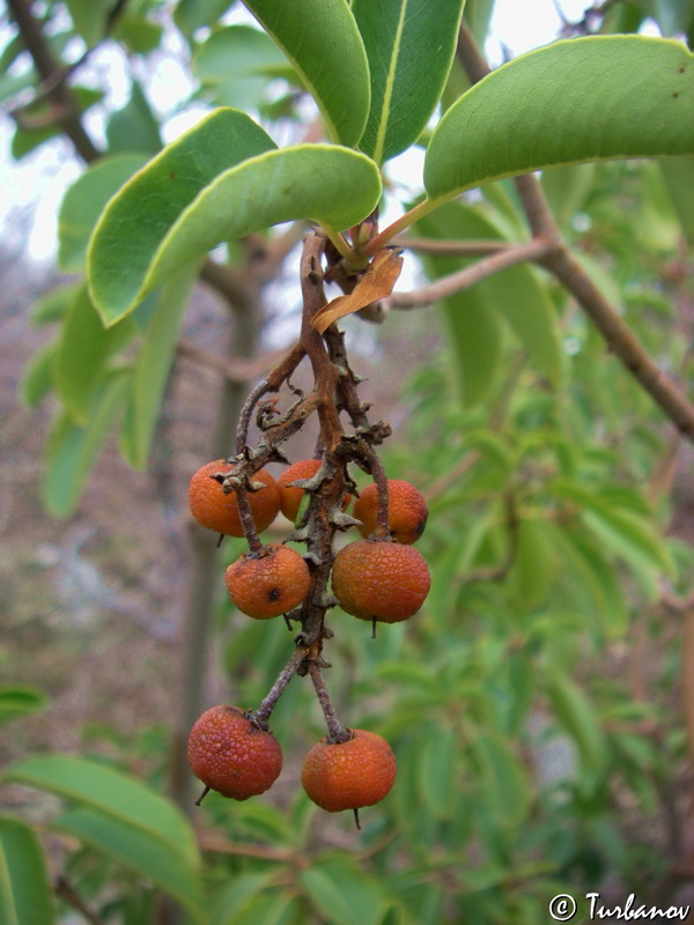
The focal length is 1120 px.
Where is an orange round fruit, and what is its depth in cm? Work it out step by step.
Location: (381, 579)
Edges: (332, 572), (428, 587)
Apparent size = √((428 − 332)² + (587 − 572)²) = 97 px
Physical size ≈ 1.0 cm
Depth = focal length × physical size / apparent size = 1120 × 1.0 / 97 = 11.5 cm
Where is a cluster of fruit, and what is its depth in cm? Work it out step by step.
Location: (282, 591)
Edges: (307, 792), (320, 463)
Apparent size = √((320 − 307)² + (792 − 463)²) = 329 px
Physical size ≈ 3.6 cm
Depth = focal length × physical size / apparent size = 1120 × 3.6 / 329 = 12.3 cm
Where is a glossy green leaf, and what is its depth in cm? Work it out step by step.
Location: (219, 212)
Edges: (89, 258), (371, 161)
Apparent size = √((371 − 89)² + (258 − 161)²) = 298 px
Physical size ≈ 3.1 cm
Depth = focal length × physical size / apparent size = 1120 × 3.1 / 298 = 11.7 cm
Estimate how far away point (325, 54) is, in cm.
12.8
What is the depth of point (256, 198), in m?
0.111
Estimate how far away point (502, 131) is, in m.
0.126
